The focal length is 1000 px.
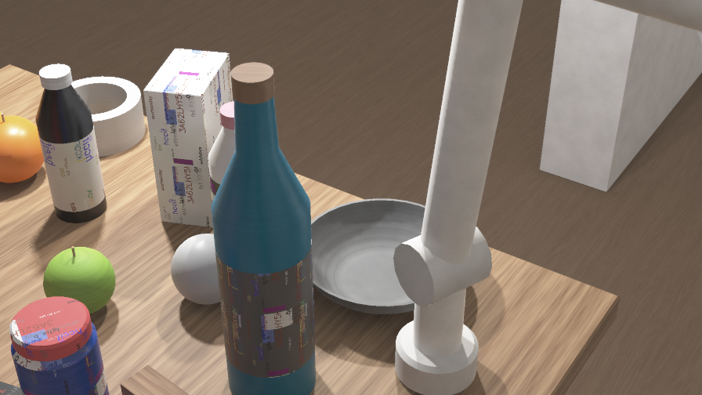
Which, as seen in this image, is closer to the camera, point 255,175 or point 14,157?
point 255,175

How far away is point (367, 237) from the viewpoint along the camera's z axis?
1.021 m

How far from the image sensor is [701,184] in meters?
2.459

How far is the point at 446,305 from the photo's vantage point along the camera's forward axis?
2.664 ft

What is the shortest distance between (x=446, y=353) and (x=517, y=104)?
2.011m

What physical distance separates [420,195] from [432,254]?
1.645 m

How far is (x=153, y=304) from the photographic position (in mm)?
955

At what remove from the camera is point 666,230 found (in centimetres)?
230.6

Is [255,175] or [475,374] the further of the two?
[475,374]

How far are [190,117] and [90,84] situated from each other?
0.945 feet

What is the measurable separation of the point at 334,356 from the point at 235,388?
0.099 meters

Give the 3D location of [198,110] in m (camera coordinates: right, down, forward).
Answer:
(-0.148, -0.085, 0.971)

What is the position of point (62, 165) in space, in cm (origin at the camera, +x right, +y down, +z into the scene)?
(-29.4, -3.2, 101.8)

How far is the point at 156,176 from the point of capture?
1.029m

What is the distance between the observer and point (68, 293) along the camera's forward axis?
90.4 centimetres

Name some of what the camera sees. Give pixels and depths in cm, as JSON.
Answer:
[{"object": "box", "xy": [186, 131], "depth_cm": 98.8}, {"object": "jar", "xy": [57, 349], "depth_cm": 69.3}, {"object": "bottle", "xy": [263, 251], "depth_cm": 74.5}]

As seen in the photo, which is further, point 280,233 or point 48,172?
point 48,172

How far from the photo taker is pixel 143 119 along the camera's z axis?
3.954 ft
